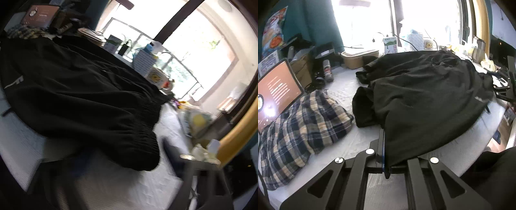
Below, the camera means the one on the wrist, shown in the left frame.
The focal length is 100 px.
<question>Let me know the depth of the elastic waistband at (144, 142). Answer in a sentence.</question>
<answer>The camera is 116 millimetres from the elastic waistband at (144, 142).</answer>
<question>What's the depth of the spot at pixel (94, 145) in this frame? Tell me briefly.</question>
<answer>Depth: 101 millimetres.</answer>
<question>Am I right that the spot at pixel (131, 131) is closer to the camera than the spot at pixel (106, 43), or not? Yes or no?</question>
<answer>Yes</answer>
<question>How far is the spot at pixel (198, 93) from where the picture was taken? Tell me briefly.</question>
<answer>1766 millimetres, roughly.</answer>
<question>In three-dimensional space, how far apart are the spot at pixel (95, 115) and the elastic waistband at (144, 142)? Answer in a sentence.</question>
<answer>It's about 72 millimetres.</answer>
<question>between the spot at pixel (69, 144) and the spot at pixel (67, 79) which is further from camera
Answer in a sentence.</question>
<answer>The more distant is the spot at pixel (67, 79).</answer>
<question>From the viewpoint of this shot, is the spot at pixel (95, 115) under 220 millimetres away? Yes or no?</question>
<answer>Yes</answer>
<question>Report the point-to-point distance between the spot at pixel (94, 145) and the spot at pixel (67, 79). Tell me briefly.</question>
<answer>Around 123 millimetres.</answer>
